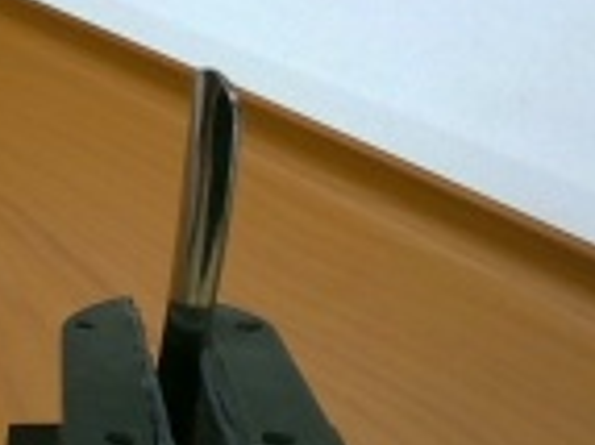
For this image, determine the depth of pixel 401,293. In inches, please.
8.7 in

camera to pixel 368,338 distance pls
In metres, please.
0.213 m

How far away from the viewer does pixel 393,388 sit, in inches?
8.1 in

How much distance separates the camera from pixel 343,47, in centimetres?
28.3 cm

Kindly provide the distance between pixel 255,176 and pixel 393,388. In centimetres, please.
7.5 cm

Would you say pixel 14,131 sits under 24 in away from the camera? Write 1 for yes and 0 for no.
1

